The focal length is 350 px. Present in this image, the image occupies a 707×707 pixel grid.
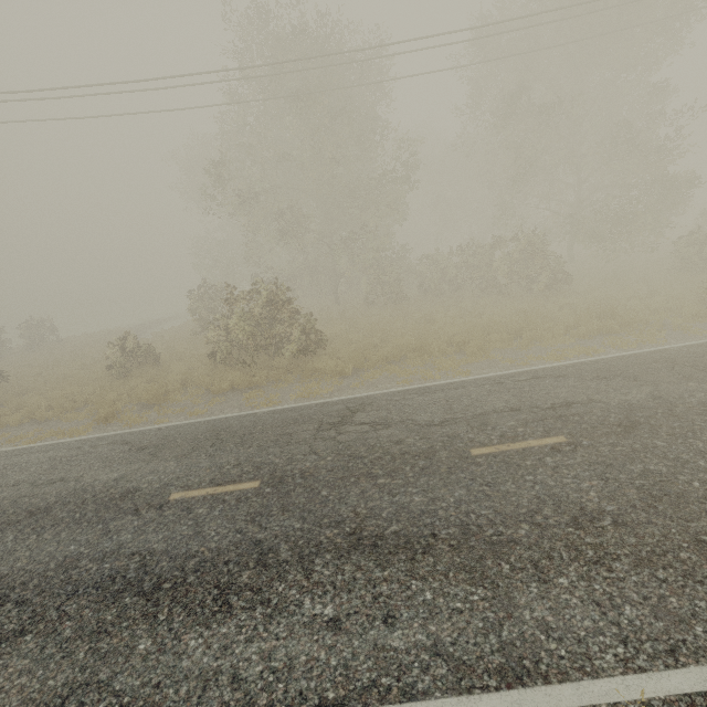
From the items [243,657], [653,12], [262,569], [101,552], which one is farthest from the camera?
[653,12]

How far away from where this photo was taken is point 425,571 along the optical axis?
4.57m

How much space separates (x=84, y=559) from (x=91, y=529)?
0.77 meters

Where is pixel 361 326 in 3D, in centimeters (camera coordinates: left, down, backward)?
(-42, -136, -1780)

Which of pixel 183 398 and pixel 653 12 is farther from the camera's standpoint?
pixel 653 12

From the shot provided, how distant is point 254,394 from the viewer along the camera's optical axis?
11.7m

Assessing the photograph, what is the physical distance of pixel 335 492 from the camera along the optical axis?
6.23 m

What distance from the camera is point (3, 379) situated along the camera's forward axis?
57.4ft

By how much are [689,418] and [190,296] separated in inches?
887

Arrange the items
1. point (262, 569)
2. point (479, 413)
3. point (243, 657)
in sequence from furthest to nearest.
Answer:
point (479, 413), point (262, 569), point (243, 657)

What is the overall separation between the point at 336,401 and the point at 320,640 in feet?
20.7

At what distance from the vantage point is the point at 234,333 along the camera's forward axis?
14.4 meters

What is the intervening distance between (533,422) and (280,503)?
206 inches

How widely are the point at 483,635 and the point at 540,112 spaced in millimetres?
21555

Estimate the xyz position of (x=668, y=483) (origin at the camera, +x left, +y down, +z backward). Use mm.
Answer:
(-4674, 1923, -5238)

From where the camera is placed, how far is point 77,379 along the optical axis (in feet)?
54.9

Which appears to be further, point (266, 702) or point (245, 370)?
point (245, 370)

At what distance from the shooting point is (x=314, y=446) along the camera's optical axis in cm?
776

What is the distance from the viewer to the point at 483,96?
20719 mm

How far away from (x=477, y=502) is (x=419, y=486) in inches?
38.2

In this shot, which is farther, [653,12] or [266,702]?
[653,12]

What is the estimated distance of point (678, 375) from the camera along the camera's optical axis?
8.19m

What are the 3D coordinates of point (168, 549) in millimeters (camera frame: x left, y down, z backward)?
(2928, 3103, -5594)
